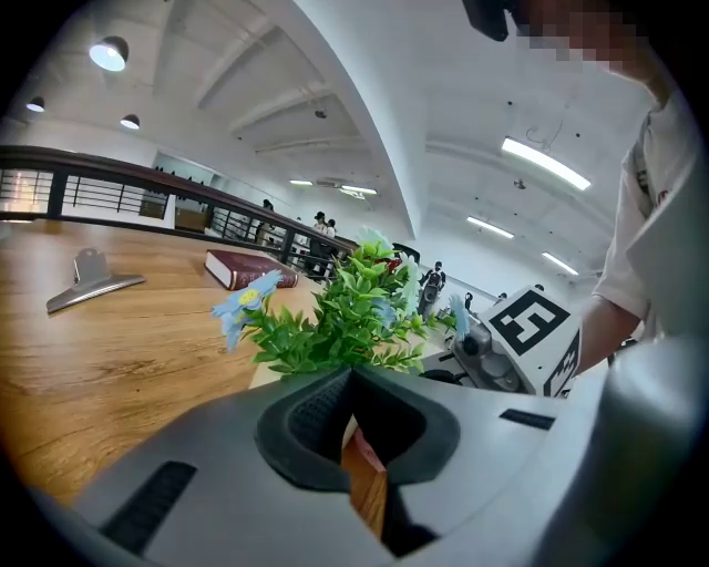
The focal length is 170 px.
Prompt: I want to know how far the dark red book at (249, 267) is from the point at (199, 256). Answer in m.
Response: 0.206 m

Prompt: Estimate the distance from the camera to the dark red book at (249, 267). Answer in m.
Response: 0.370 m

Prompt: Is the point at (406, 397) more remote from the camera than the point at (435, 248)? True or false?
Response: false

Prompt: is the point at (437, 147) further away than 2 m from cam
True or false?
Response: true

